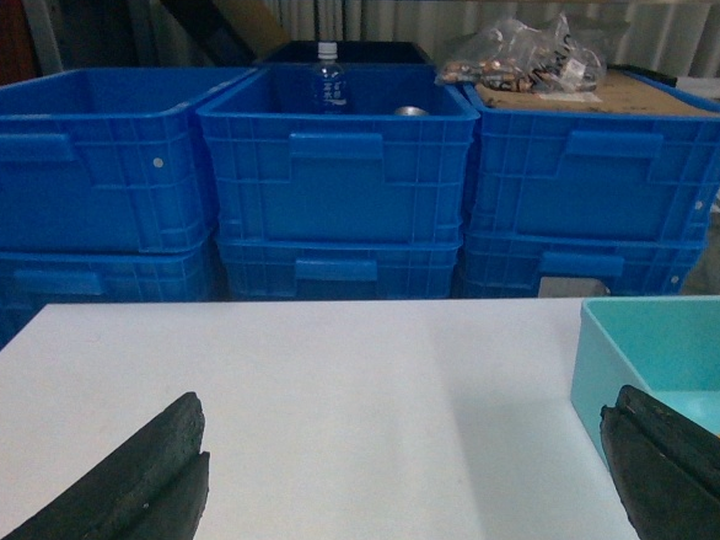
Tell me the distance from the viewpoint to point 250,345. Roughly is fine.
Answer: 0.53 metres
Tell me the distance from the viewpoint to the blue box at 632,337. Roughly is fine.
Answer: 0.43 metres
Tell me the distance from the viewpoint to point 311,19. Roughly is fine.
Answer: 1.84 metres
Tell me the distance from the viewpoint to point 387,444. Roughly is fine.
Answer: 0.41 metres
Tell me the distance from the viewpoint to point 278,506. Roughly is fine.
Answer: 0.36 metres
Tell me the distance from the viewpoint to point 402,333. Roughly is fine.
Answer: 0.54 metres
